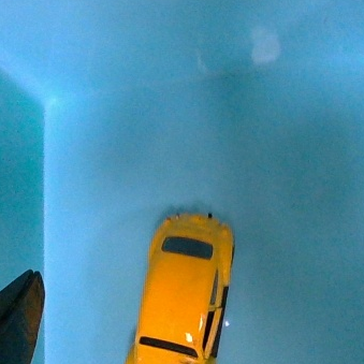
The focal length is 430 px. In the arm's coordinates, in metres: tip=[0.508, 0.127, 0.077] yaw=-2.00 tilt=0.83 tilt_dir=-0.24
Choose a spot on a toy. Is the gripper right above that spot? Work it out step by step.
Toy: at (180, 326)
Where the gripper would land: (231, 294)
Error right in the picture ≈ -0.022 m
Error up in the picture ≈ -0.016 m
Picture right, in the arm's axes = (cos(yaw), sin(yaw)) = (cos(-2.00), sin(-2.00)) = (-0.416, -0.909)
Picture up, in the arm's axes = (-sin(yaw), cos(yaw)) = (0.909, -0.416)
Move = error right * picture right + error up * picture up = -0.022 * (-0.416, -0.909) + (-0.016) * (0.909, -0.416) = (-0.005, 0.027) m
New position = tip + move = (0.508, 0.127) + (-0.005, 0.027) = (0.503, 0.154) m
Distance to move = sqrt((-0.005)^2 + 0.027^2) = 0.027 m
Lined up (within 0.02 m)? 0.027 >= 0.02, so no
